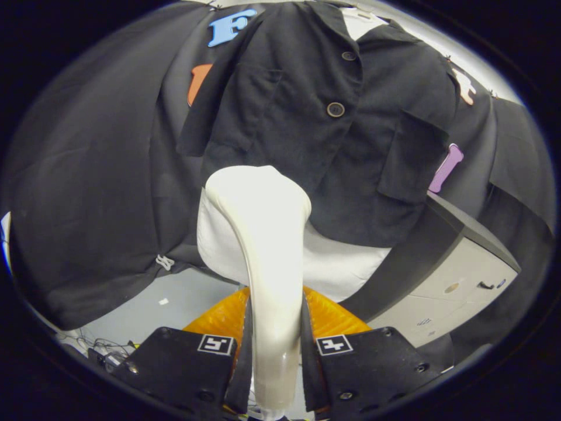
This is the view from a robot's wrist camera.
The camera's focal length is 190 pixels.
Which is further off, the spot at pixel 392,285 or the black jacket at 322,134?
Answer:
The spot at pixel 392,285.
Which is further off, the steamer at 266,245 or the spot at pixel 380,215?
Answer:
The spot at pixel 380,215.
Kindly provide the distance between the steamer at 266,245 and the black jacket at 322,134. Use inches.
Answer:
7.2 inches.
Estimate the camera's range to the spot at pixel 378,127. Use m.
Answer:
0.210 meters.
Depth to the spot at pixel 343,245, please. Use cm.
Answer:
28.9 centimeters.
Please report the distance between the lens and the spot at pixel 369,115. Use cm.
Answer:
20.4 centimeters.
